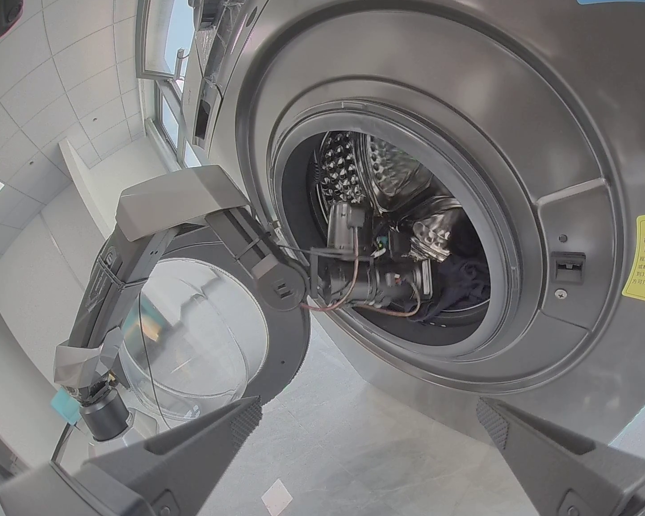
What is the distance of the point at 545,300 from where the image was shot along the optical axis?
4.48 inches

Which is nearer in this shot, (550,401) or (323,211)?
(550,401)

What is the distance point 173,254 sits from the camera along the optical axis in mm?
361

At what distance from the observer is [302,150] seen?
0.245 meters

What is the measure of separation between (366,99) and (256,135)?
17.0 cm

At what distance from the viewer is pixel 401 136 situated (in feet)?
0.441

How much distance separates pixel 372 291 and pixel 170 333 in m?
0.378

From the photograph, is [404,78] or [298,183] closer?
[404,78]

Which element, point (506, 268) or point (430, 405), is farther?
point (430, 405)

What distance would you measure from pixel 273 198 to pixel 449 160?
0.837 feet

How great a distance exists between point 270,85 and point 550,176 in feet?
0.775

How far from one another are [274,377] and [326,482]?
320 mm

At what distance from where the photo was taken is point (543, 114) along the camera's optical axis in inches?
2.66

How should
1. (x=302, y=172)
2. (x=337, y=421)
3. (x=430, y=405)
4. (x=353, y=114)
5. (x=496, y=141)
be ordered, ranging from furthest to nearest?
(x=337, y=421)
(x=430, y=405)
(x=302, y=172)
(x=353, y=114)
(x=496, y=141)

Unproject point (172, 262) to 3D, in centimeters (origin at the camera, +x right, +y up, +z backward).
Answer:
(-25.3, -0.2, -36.3)

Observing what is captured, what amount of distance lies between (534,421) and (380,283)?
0.213 m

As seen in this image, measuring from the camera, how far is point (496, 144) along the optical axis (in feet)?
0.322

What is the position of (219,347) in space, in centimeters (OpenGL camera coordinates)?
(-20.1, -16.3, -40.9)

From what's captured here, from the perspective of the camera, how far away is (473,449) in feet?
1.029

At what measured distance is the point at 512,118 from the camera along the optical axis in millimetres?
82

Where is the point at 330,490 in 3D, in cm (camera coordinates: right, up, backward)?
(-0.7, -55.2, -39.4)

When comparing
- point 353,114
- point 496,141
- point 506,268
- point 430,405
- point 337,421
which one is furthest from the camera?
point 337,421

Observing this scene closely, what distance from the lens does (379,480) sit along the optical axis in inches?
14.32
